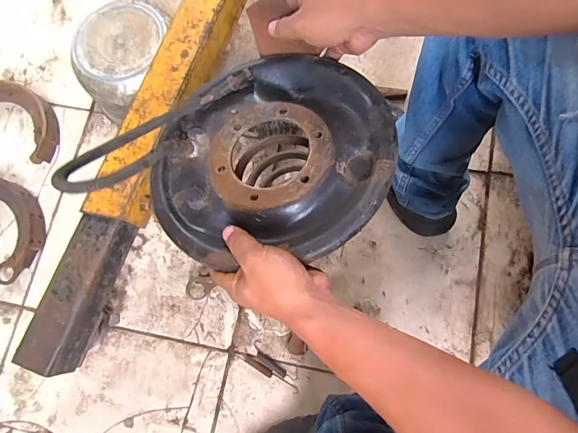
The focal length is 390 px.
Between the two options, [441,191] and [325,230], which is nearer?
[325,230]

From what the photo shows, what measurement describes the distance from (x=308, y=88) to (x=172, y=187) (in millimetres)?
201

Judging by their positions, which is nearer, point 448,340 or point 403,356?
point 403,356

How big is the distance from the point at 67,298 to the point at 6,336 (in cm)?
28.1

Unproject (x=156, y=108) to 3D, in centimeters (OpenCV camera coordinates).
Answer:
(-20.5, -16.9, 63.0)

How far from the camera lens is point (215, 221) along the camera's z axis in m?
0.414

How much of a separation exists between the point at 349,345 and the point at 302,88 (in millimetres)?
317

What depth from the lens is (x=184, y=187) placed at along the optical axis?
44.3 centimetres

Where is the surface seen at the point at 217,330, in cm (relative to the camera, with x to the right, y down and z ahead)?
(-12.4, 20.3, 70.4)

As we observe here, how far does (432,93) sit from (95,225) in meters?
0.512

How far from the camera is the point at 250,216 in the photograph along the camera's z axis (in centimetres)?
41.3

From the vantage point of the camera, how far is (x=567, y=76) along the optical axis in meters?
0.323

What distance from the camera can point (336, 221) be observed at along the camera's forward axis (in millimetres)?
378

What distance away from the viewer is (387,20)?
35.6 centimetres

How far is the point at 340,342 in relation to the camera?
30.1 centimetres

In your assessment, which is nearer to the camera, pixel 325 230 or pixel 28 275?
pixel 325 230

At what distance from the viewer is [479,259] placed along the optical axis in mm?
666

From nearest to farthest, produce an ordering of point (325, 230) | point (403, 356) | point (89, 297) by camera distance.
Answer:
point (403, 356), point (325, 230), point (89, 297)

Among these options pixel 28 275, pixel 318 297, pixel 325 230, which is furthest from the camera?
pixel 28 275

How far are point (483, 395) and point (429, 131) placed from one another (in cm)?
35.1

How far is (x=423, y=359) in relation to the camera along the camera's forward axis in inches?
10.89

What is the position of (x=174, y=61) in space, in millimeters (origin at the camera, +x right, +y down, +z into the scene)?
(-183, -249, 646)

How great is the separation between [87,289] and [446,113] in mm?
543
